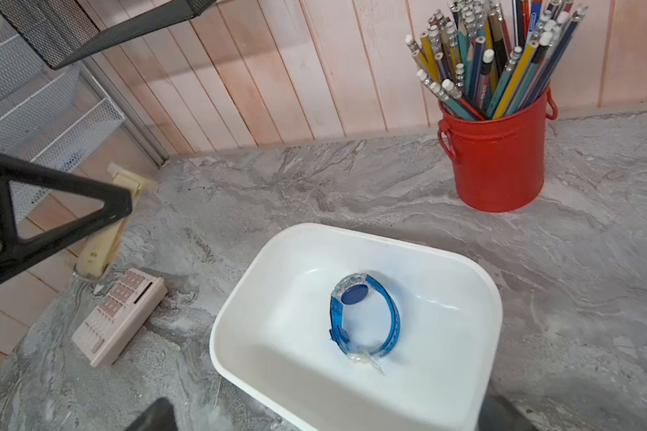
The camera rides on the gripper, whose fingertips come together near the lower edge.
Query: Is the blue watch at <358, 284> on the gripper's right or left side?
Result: right
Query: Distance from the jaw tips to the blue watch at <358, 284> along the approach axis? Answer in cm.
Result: about 23.2 cm
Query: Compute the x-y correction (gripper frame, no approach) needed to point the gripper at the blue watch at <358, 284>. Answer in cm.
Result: right 2.4 cm and down 13.2 cm
